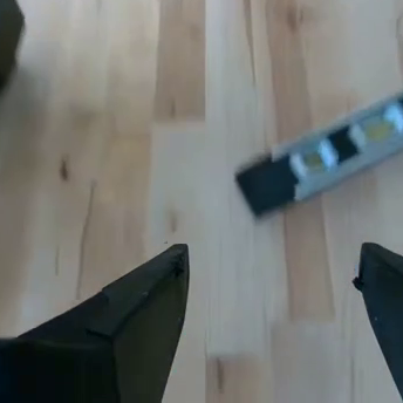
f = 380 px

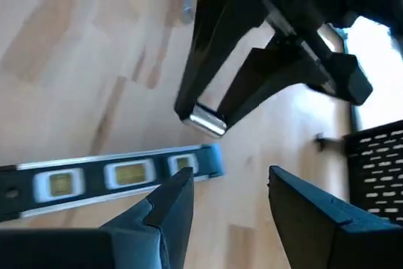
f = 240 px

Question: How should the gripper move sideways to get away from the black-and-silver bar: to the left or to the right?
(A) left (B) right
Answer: (B)

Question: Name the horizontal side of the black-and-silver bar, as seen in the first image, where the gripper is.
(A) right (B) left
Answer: (B)

